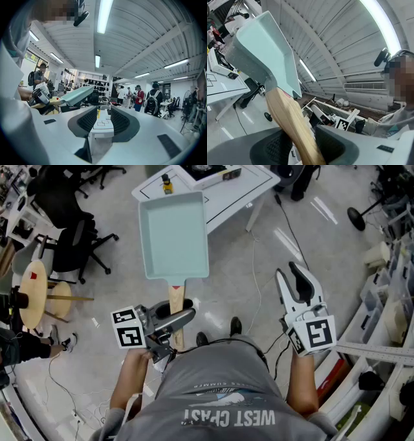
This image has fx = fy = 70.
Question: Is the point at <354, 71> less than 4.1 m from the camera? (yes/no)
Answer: yes

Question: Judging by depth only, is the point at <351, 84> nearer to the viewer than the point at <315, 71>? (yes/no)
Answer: yes

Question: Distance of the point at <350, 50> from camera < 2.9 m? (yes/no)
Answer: yes

